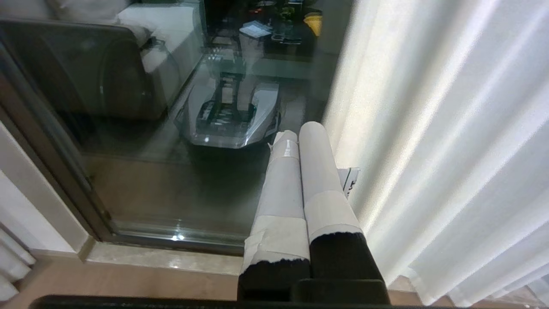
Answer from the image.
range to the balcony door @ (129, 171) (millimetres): 971
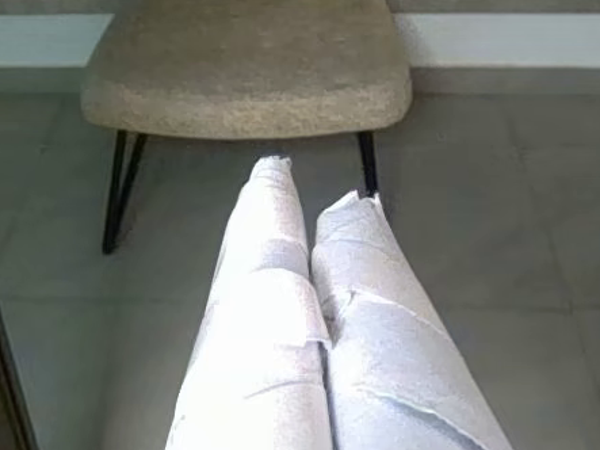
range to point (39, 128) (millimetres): 2258
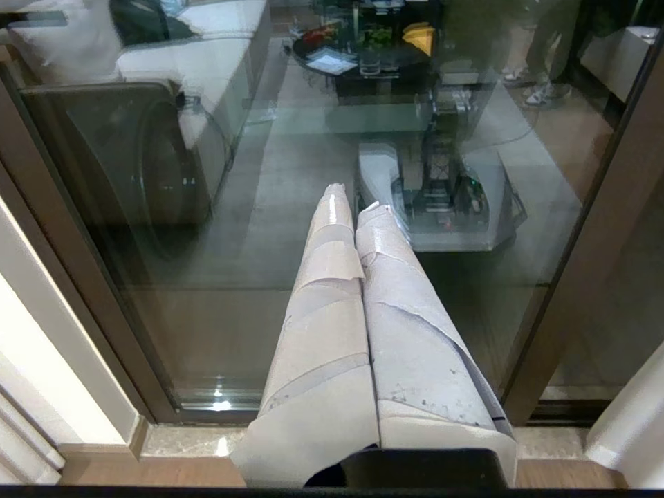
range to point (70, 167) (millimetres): 736
